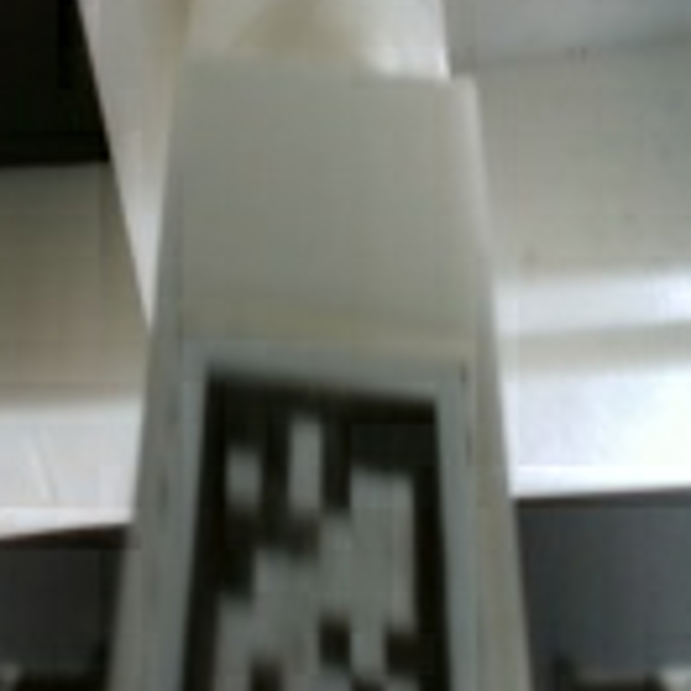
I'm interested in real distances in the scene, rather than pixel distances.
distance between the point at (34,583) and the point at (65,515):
8.3 centimeters
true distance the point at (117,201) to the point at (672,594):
15.5 centimeters
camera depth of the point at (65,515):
13.5 centimeters
